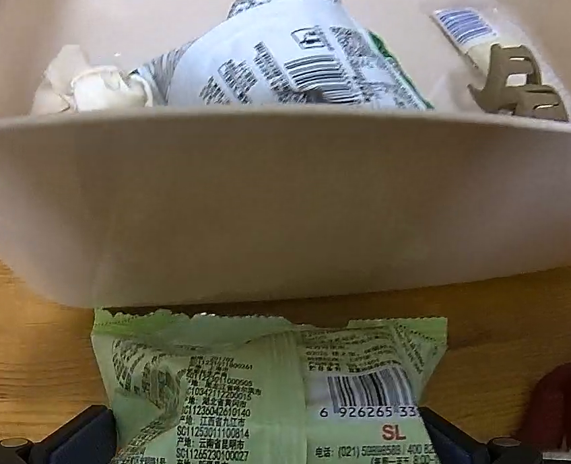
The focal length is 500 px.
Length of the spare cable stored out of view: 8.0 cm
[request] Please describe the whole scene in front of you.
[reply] A pale, plain-sided bin stands on a wooden surface and holds a white printed packet, a crumpled white item, a small packet and an olive-brown clip. In front of the bin is a light green packet covered in printed text, with black gripper parts on either side of it. A bit of something dark red shows at the right edge.
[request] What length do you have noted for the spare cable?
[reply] 8.0 cm
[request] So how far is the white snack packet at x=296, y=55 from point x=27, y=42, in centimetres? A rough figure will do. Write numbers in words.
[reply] thirteen centimetres
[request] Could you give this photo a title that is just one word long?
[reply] Packaging
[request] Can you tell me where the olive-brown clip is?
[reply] The olive-brown clip is in the pale bin, next to a small packet with a blue-striped label.
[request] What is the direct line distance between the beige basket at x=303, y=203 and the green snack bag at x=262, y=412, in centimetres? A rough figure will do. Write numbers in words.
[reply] five centimetres
